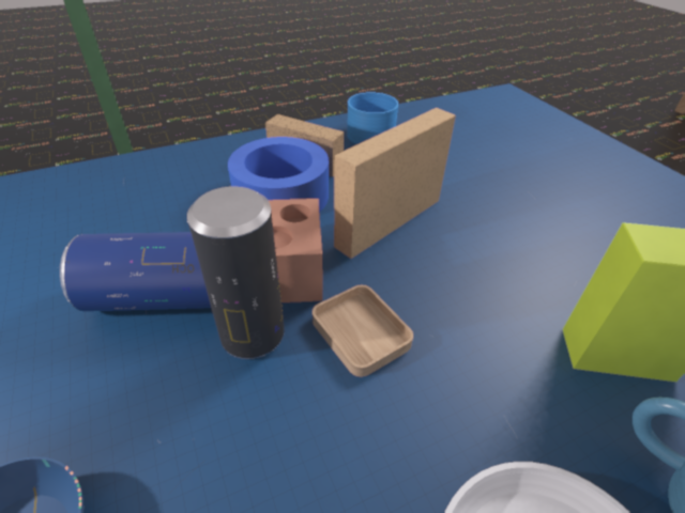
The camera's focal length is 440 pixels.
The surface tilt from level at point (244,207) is 0°.
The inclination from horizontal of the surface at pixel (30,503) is 0°.
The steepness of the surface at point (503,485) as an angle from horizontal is 39°.
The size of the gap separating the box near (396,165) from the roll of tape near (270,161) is 5.4 centimeters.
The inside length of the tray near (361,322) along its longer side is 7.1 centimeters.
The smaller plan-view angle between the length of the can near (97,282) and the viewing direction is 86°.
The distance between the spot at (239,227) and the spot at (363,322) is 15.9 centimeters.
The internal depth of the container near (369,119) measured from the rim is 4.4 centimeters.
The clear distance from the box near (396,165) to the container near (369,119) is 12.1 centimeters.
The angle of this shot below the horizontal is 42°.
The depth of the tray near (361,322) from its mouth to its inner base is 1.1 centimeters.
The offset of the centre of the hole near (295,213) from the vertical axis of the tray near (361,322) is 10.9 centimeters.
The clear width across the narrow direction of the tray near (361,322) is 5.6 centimeters.
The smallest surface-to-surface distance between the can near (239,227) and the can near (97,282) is 0.5 centimeters.
